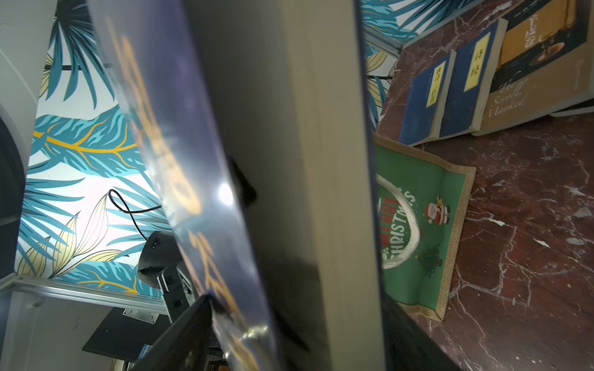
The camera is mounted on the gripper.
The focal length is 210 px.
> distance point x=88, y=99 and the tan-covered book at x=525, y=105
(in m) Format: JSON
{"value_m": 0.944}
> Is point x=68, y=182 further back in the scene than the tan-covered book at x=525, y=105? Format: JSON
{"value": true}
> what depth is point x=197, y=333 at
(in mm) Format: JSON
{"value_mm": 80}
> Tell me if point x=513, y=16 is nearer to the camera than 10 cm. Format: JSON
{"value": false}
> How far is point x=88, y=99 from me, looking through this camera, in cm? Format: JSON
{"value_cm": 56.5}
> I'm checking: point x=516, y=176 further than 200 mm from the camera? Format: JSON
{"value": true}
